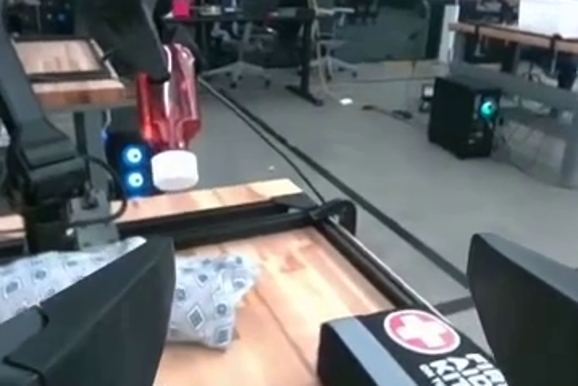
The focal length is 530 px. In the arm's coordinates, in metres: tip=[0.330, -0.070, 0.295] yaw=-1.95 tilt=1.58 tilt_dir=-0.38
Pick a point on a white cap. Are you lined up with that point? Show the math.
White cap: at (175, 172)
Going straight down, the gripper lands: below the picture
Offset right in the picture ≈ -0.086 m
Offset up in the picture ≈ 0.233 m
Picture right, in the arm's axes = (cos(yaw), sin(yaw)) = (cos(-1.95), sin(-1.95)) = (-0.370, -0.929)
Picture up, in the arm's axes = (-sin(yaw), cos(yaw)) = (0.929, -0.370)
Move = offset right × picture right + offset up × picture up = -0.086 × (-0.370, -0.929) + 0.233 × (0.929, -0.370) = (0.248, -0.006) m
Target = tip + move = (0.330, -0.070) + (0.248, -0.006) = (0.578, -0.076) m
Distance to move = √(0.248² + (-0.006)²) = 0.248 m
Lined up (within 0.02 m)? 0.248 ≥ 0.02, so no
